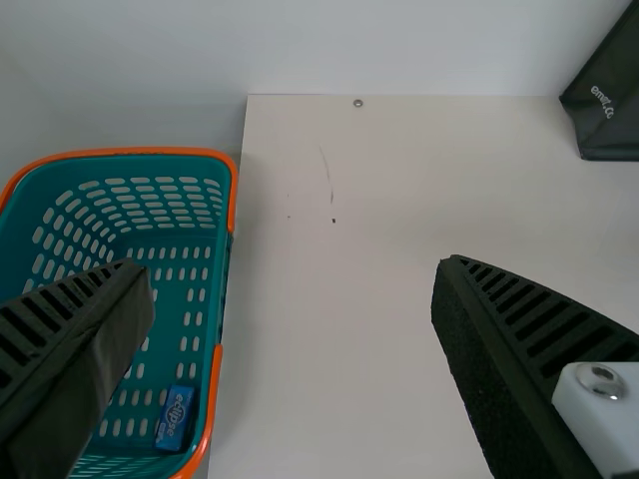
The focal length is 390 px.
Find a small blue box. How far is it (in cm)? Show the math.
Location: (176, 411)
Edge pixels: (160, 414), (188, 421)
Apparent span = sqrt((188 - 160)^2 + (421 - 414)^2) = 29 px
Physical span ≈ 3.8 cm
Depth = focal length * physical span / apparent span = 390 * 3.8 / 29 = 51.1 cm
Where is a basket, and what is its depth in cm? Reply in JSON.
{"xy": [81, 210], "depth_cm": 54.4}
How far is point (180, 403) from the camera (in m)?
0.507
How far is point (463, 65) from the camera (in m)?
0.559
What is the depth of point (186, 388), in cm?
51.5
